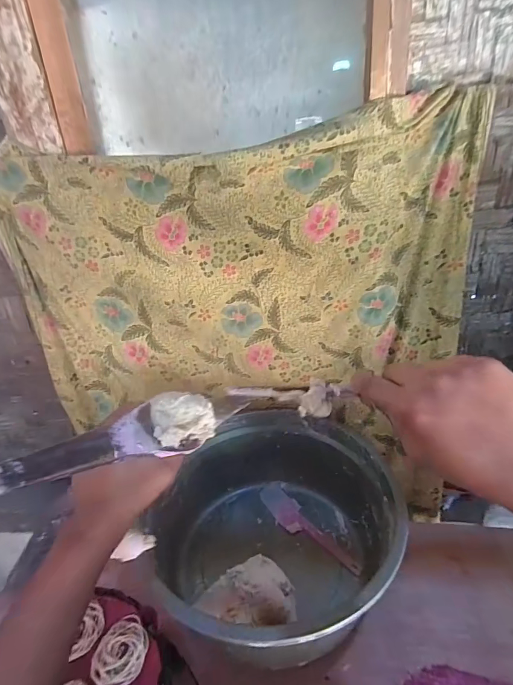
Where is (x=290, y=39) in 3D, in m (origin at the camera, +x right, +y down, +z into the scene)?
(0.049, -0.434, 0.530)

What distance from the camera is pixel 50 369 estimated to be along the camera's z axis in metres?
0.749

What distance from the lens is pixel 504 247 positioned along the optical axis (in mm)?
656

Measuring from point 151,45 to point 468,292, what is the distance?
67.5 centimetres

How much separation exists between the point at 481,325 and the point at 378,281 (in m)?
0.277

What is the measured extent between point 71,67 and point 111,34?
7.8cm

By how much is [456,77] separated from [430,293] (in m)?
0.328

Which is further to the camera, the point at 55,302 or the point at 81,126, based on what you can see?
the point at 55,302

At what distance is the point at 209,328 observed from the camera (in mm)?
665

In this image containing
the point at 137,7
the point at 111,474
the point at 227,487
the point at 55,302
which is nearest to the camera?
the point at 111,474

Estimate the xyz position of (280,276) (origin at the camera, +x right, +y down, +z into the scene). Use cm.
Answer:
(4.0, -10.8, 60.8)

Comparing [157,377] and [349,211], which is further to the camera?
[157,377]

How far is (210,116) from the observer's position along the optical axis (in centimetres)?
57.6

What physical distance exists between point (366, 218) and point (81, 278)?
0.492 metres

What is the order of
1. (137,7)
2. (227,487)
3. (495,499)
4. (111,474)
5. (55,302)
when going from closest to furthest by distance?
(495,499) < (111,474) < (137,7) < (55,302) < (227,487)

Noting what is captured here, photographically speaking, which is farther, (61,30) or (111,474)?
(61,30)

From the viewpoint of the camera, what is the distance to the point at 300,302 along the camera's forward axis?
62.7 centimetres

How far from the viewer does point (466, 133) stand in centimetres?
56.5

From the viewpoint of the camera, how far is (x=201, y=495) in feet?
2.545

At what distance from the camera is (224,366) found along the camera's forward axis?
2.329 ft

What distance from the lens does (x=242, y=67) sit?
54.8 centimetres

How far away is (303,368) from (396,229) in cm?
28.8

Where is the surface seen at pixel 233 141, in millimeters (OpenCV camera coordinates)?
(-36, -319, 585)
